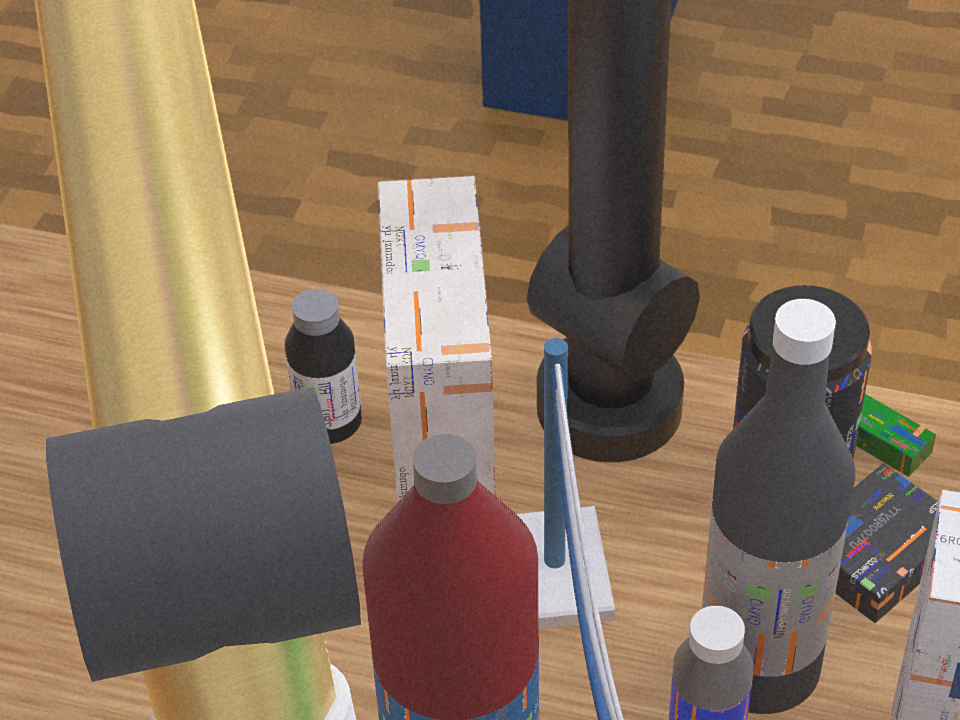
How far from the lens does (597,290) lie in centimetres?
124.9

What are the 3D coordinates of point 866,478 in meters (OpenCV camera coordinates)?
(0.250, 0.077, 1.289)

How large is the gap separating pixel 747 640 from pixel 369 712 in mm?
235

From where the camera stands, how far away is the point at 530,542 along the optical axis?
994mm

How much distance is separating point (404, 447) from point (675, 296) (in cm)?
20.6

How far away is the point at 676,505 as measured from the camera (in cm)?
131.3

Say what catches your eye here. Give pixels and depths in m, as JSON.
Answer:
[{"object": "bottle", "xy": [325, 361], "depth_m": 1.300}]

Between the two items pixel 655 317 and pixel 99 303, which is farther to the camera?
pixel 655 317

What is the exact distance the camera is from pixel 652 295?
4.071 ft

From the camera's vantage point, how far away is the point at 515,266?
2.72m

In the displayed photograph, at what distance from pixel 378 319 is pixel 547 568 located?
0.870ft

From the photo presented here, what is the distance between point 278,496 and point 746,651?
56.1 cm

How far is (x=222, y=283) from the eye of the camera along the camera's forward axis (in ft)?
2.24

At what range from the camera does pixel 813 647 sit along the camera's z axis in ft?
3.83

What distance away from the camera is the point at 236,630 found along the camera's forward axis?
0.63 m

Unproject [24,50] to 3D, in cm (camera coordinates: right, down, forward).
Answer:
(-70.2, -47.7, 307.2)

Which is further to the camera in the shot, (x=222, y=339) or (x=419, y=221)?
(x=419, y=221)

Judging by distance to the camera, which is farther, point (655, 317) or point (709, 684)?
point (655, 317)
